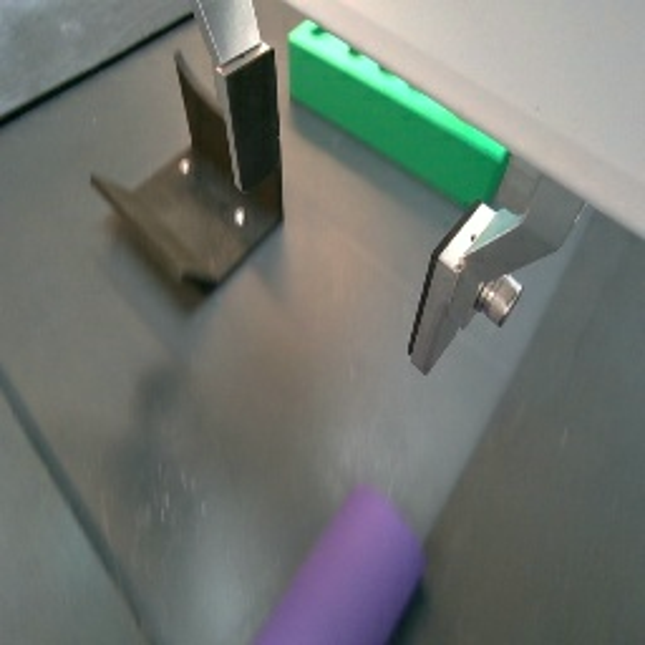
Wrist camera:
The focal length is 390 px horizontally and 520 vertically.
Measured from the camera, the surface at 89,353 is 11.4 in away.
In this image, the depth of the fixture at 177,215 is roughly 13.6 in.
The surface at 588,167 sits 2.4 in from the camera.
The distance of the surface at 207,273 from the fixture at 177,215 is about 2.5 in.
